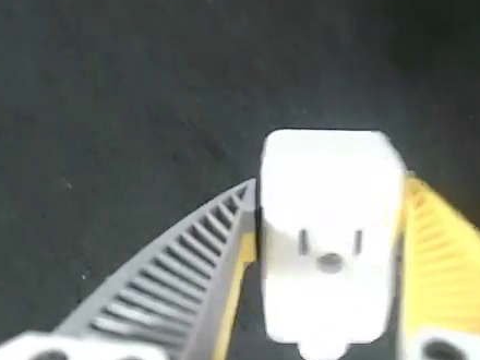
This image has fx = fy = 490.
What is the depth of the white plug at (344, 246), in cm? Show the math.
Actual span ≈ 3.1 cm
Endpoints: (262, 245), (394, 247)
Span in pixels = sqrt((394 - 262)^2 + (247 - 245)^2) = 132 px
Distance = focal length * actual span / span in pixels = 490 * 3.1 / 132 = 11.5 cm
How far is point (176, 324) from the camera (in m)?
0.081
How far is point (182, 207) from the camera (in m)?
0.272
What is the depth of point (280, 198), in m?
0.113
